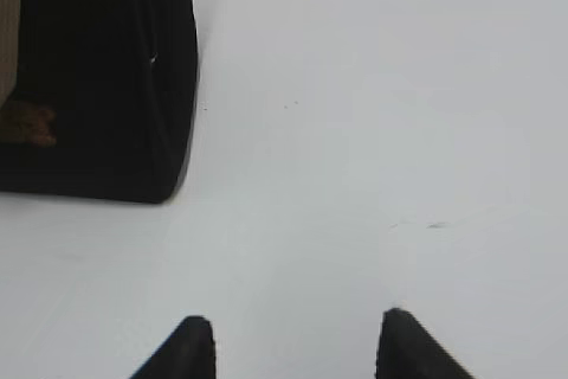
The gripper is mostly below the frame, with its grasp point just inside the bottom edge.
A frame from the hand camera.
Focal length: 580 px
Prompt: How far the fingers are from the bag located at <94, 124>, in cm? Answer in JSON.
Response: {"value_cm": 25}

